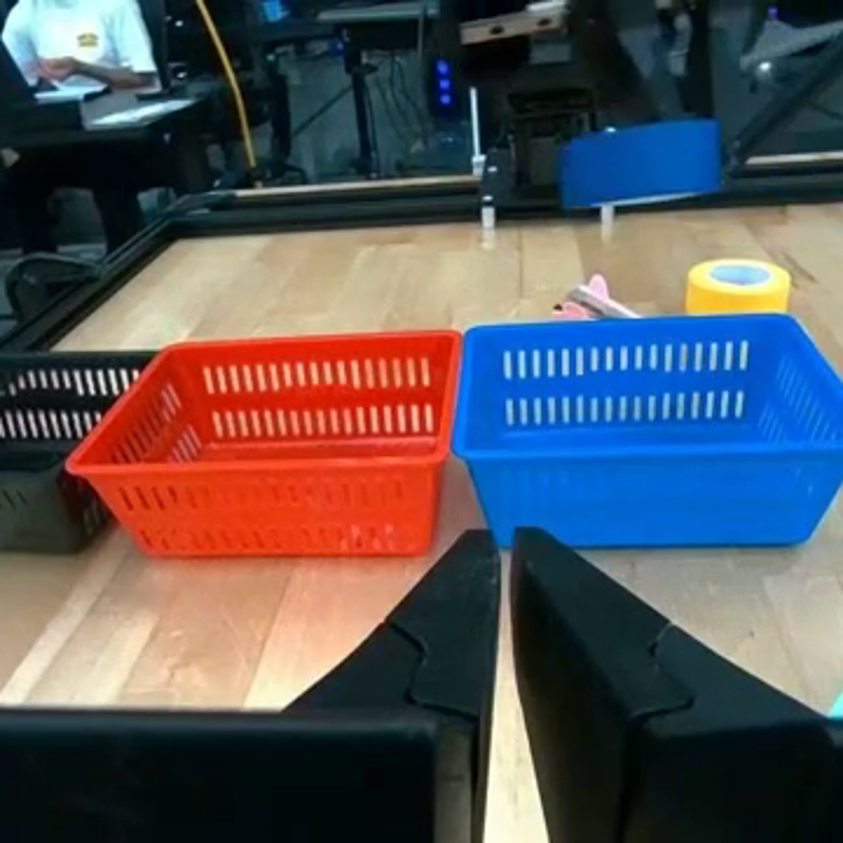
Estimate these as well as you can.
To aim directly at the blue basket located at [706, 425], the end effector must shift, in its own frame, down.
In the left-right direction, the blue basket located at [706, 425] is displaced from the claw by 0.128 meters right.
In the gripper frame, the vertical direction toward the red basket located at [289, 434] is down.
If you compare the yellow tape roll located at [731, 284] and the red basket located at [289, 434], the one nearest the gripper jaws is the red basket.
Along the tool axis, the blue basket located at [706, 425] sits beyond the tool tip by 0.261 meters.
